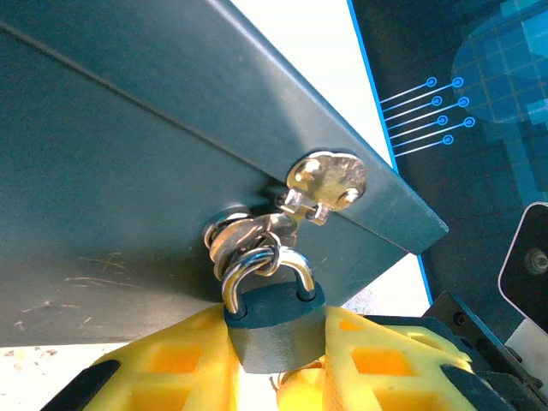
What distance separates the small dark-blue padlock at 274,330 from the camera?
A: 4.8in B: 3.0in
B

i need the depth for the surface at 455,270
A: 49.0in B: 11.4in C: 23.7in
C

For this image, determine the depth of the blue painted tin at 128,171.
A: 2.2in B: 0.5in C: 1.0in
A

distance from camera to the surface at 319,252?
A: 4.1in B: 6.4in
A

So how far away from us is the surface at 499,173 in this picture?
A: 21.8in B: 93.3in C: 45.1in
A

Depth of the surface at 116,368 from the viewer?
A: 2.4in B: 0.6in C: 0.3in D: 1.2in
A

Say how far the blue painted tin at 128,171 is from the small dark-blue padlock at 274,330.
A: 0.7in B: 1.1in C: 1.8in D: 3.0in
C

